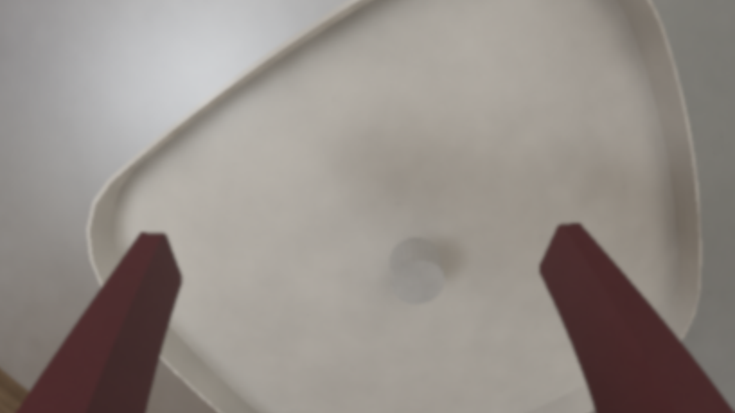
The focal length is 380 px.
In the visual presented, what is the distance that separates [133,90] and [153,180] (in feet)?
0.152

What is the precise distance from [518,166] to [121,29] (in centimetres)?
19.7

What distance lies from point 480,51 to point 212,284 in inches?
6.93

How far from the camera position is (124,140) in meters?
0.162

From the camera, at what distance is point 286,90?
0.489 feet

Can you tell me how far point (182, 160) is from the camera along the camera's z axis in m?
0.163

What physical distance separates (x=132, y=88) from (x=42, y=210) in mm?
120

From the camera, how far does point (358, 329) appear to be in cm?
20.1

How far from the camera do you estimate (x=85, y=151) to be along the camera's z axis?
164 millimetres

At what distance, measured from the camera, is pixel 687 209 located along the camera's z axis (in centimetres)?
15.5

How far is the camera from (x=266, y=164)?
0.534 feet

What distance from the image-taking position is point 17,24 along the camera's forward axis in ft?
0.430

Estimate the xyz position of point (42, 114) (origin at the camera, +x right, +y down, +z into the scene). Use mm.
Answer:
(-185, -51, 155)

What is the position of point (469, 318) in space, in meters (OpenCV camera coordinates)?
(0.057, 0.061, 0.197)
